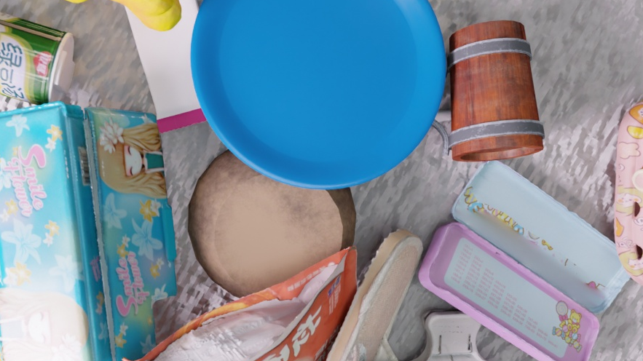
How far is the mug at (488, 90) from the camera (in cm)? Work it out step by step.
Endpoints: (488, 21), (488, 161)
Real size ≈ 12.8 cm
Size in the image = 161 − 21 = 140 px
Focal length ≈ 670 px
Depth = focal length × real size / size in the image = 670 × 12.8 / 140 = 61.3 cm
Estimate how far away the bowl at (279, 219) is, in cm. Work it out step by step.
Endpoints: (188, 223), (355, 223)
Real size ≈ 15.6 cm
Size in the image = 355 − 188 = 167 px
Depth = focal length × real size / size in the image = 670 × 15.6 / 167 = 62.6 cm
